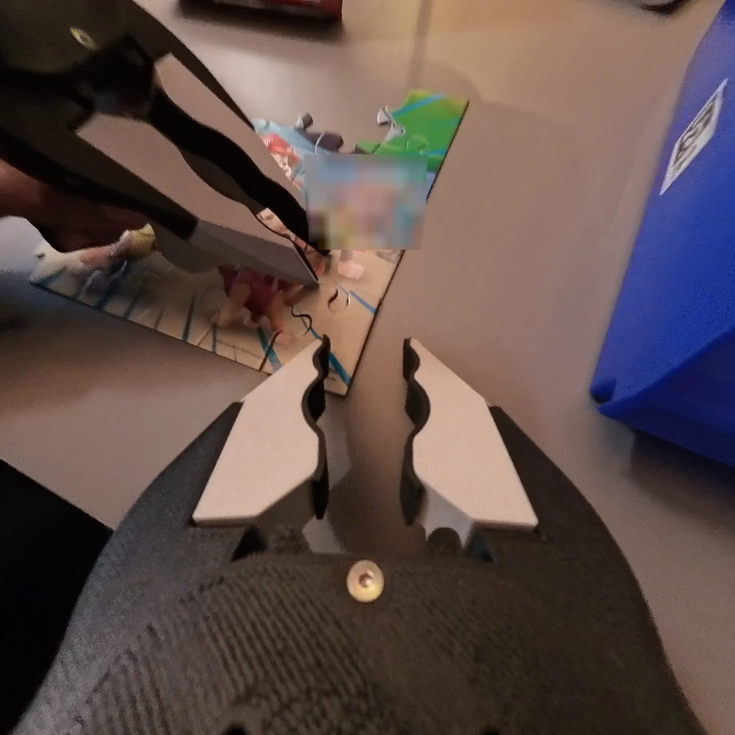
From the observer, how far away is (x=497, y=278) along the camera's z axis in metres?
0.171

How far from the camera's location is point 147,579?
0.053 m

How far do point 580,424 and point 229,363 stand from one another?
0.586 feet

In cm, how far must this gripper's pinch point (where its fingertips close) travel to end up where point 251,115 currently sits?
21.3

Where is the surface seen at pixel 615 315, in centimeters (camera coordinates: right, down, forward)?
(12.1, -2.5, 15.0)

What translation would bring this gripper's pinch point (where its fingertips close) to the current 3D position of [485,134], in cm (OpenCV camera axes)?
(7.9, -14.1, 5.4)

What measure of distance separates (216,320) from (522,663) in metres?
0.186

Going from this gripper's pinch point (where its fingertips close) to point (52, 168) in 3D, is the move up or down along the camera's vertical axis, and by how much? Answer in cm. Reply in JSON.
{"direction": "up", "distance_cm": 4.9}

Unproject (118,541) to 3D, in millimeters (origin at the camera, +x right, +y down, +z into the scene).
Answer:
(-47, 33, 59)

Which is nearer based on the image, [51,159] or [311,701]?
[311,701]

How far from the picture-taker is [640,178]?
0.603 feet

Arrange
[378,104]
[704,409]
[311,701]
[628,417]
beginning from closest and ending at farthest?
[311,701]
[704,409]
[628,417]
[378,104]

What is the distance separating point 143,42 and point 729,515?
1.000 feet

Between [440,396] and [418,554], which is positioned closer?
[440,396]

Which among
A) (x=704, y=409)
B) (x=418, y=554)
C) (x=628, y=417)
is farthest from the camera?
(x=418, y=554)

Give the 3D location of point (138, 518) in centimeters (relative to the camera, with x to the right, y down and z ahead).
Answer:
(-4.6, 3.1, 6.2)

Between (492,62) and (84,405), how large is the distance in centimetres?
35.5

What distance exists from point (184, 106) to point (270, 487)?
15.8 cm

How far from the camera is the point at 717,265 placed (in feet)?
0.283

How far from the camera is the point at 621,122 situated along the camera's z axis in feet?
0.653

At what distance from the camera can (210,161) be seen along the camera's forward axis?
14.9 centimetres

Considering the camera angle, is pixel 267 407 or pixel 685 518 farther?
pixel 685 518

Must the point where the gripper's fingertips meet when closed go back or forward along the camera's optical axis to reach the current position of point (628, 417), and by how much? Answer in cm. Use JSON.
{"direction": "back", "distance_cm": 4.2}

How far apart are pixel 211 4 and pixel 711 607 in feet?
1.774

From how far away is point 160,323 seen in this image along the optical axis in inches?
7.09

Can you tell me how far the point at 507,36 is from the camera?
0.237m

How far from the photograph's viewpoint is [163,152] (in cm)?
11.9
